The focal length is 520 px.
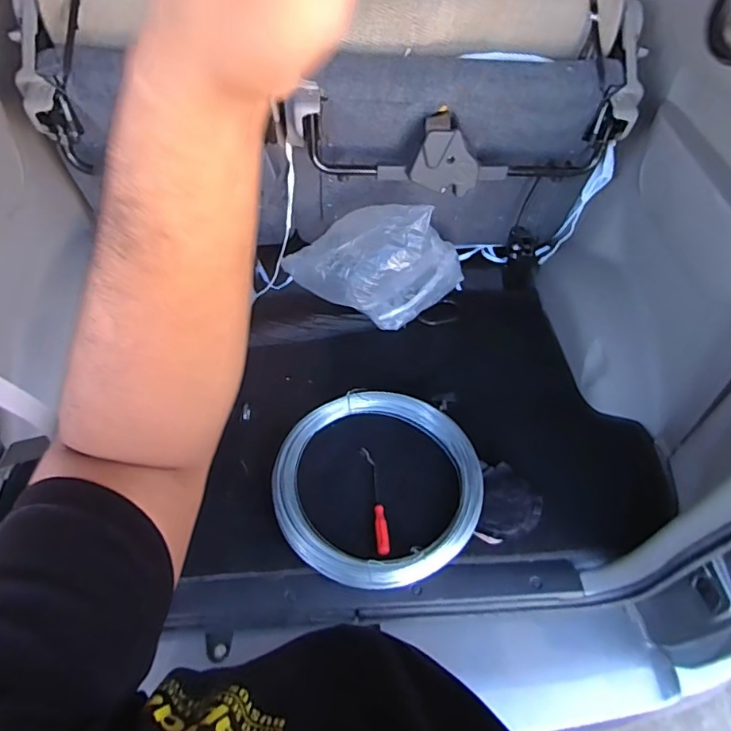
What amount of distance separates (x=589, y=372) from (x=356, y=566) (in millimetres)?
709

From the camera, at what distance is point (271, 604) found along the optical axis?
96.7cm

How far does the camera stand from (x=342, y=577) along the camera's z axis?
0.95m

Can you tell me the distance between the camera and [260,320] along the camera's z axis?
1313mm

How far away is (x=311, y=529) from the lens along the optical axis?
98.8 centimetres

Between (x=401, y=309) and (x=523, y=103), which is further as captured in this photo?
(x=401, y=309)

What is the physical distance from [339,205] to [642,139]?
27.87 inches

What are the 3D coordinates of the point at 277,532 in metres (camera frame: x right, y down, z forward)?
(-0.170, 0.322, 0.996)

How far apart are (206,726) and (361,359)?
1088 mm

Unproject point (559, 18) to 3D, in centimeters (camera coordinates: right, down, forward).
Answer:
(39.8, -71.3, 106.4)

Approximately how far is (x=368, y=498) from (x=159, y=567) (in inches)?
30.43

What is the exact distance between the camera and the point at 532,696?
3.331 ft

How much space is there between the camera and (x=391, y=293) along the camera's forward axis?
128.9 centimetres

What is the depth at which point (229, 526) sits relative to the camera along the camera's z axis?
1.00 m

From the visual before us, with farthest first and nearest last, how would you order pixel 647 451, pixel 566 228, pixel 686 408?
pixel 566 228
pixel 647 451
pixel 686 408

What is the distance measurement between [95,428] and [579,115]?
1131 mm

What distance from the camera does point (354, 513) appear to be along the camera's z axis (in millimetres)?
1004

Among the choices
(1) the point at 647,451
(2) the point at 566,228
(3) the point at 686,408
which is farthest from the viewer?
(2) the point at 566,228

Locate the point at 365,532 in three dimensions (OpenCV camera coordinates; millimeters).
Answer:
(0, 316, 984)

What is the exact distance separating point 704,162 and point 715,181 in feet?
0.16

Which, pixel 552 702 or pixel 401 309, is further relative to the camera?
pixel 401 309

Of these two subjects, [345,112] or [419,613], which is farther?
[345,112]

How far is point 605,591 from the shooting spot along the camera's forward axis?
97.8 centimetres
